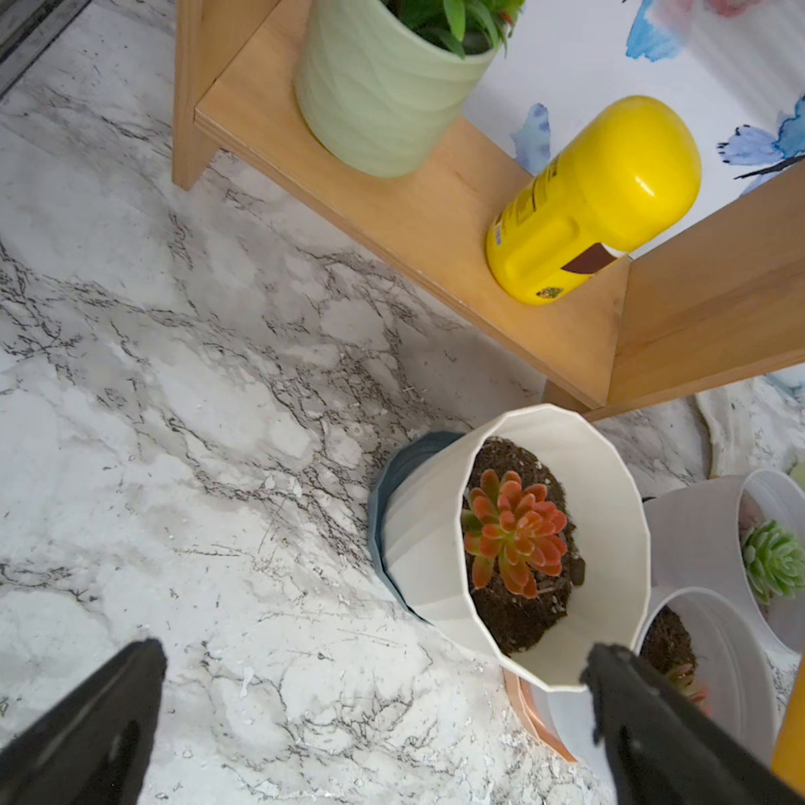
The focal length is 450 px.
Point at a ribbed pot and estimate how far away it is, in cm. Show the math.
Location: (384, 90)
Opposite edges: (302, 56), (453, 120)
Apparent span = √((453 - 302)² + (120 - 56)²) = 164 px
Real span ≈ 9.3 cm
Distance from the camera = focal length × real span / apparent span = 450 × 9.3 / 164 = 25.5 cm
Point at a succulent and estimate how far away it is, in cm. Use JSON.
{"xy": [513, 524], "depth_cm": 25.1}
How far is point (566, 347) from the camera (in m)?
0.35
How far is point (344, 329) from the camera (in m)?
0.36
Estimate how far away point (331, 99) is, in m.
0.26
